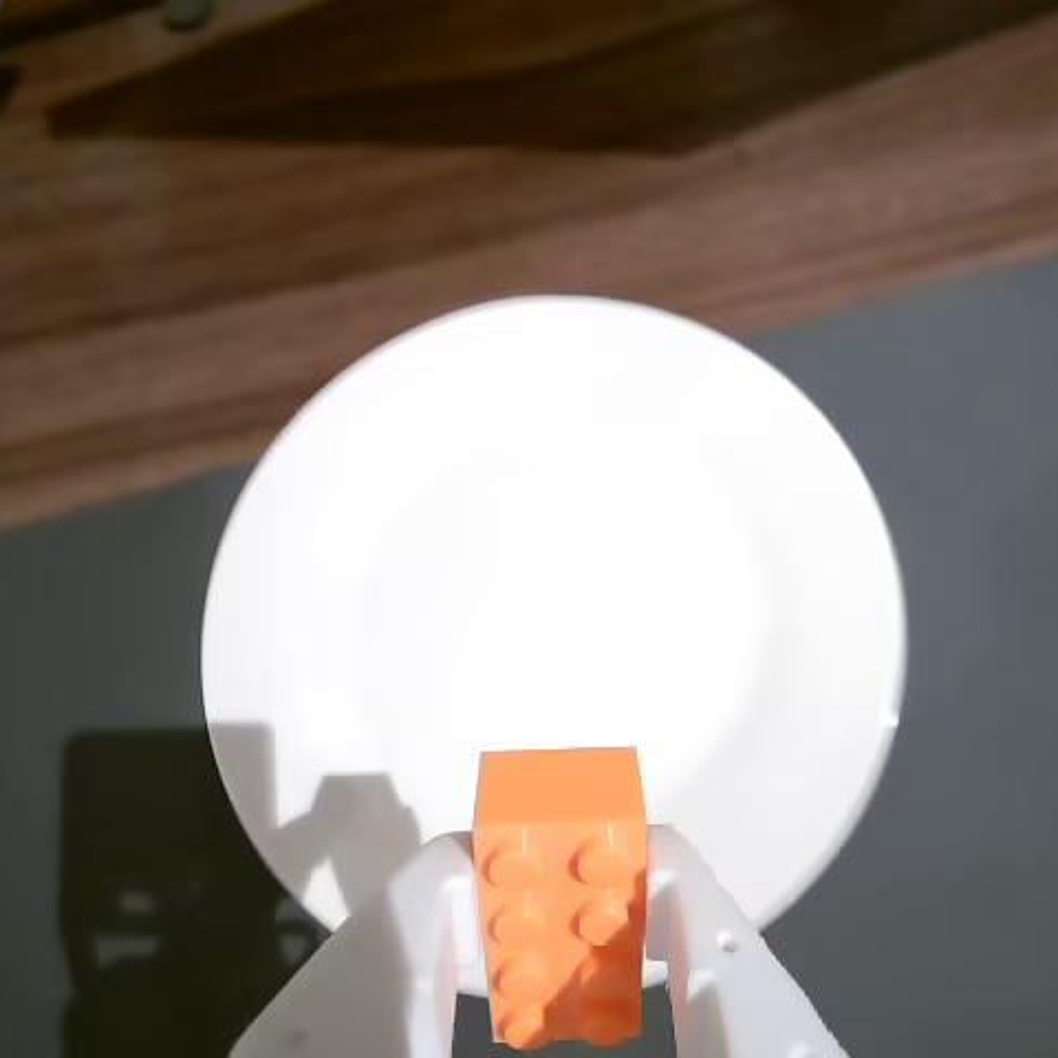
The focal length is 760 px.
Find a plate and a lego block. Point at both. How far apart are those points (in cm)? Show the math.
Plate: at (549, 552), depth ≈ 21.3 cm
Lego block: at (563, 891), depth ≈ 8.7 cm
Gap in the image plane ≈ 4.3 cm
Depth gap = 21.3 − 8.7 = 12.6 cm
Distance = √(gap in the image plane² + depth gap²) = √(4.3² + 12.6²) = 13.3 cm
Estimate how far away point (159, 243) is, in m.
0.280
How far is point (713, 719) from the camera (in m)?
0.191
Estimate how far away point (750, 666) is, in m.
0.195
